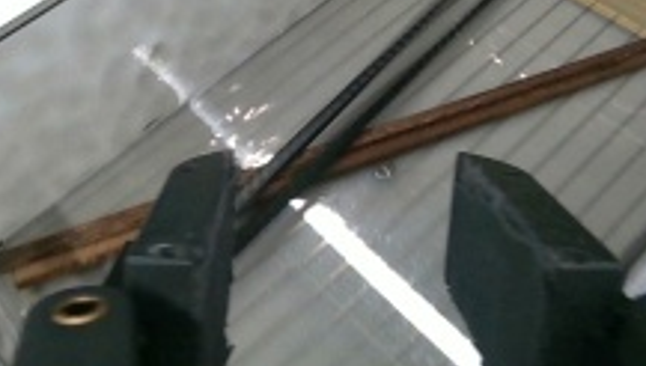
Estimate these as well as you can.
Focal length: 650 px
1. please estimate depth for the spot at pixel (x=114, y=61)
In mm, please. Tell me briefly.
207 millimeters from the camera.
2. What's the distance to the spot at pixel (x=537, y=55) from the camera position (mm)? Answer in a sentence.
The camera is 249 millimeters from the spot at pixel (x=537, y=55).
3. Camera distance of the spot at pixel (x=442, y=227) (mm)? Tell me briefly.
Somewhere near 215 millimeters.
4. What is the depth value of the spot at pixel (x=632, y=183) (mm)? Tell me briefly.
Roughly 220 millimeters.
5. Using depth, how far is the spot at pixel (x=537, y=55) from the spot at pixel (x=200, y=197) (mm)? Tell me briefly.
Just about 194 millimeters.
